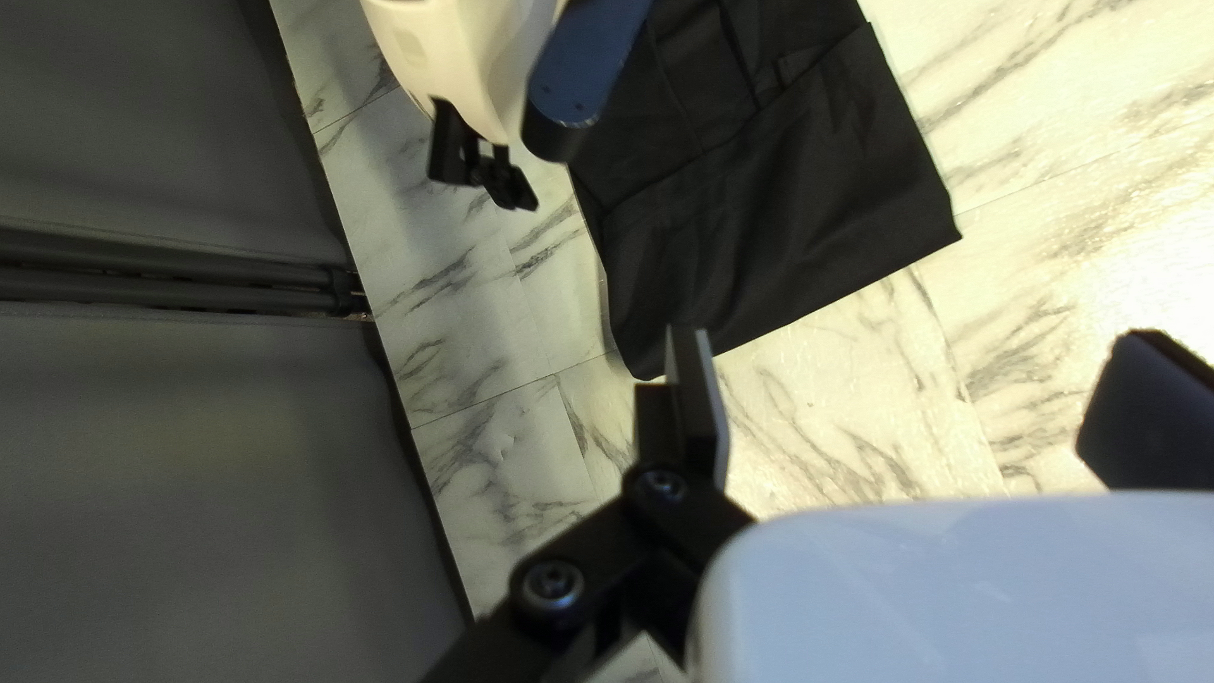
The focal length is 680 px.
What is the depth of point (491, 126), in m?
0.36
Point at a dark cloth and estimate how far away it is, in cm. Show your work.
Pixel: (760, 188)
Edges: (587, 223), (895, 82)
Apparent span = √((895 - 587)² + (223 - 82)²) = 339 px
Actual span ≈ 25.9 cm
Depth = focal length · actual span / apparent span = 680 · 25.9 / 339 = 52.0 cm
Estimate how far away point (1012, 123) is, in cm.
49.7
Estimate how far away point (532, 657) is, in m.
0.09
